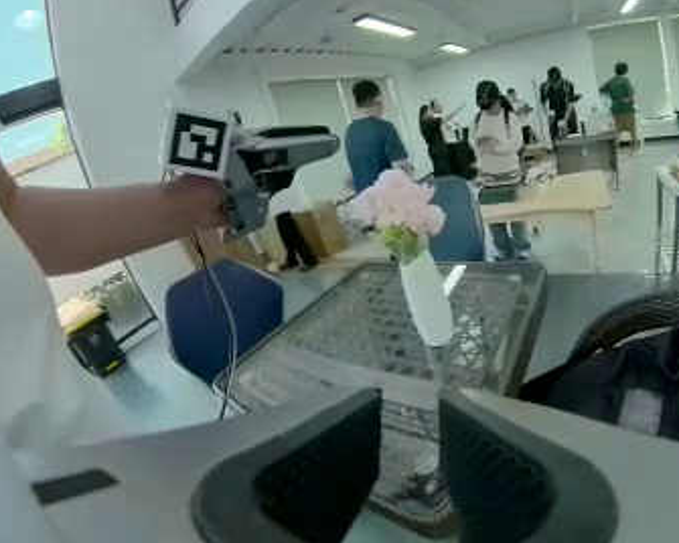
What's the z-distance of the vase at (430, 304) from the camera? Estimated at 53.2 centimeters.
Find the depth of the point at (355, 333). 74.5 centimeters or so.
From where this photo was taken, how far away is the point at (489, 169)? I'd estimate 214.0 centimeters.
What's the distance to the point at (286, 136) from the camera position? Approximately 37.9 centimeters.
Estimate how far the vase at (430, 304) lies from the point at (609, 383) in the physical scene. Roughly 40.5 centimeters in a straight line.
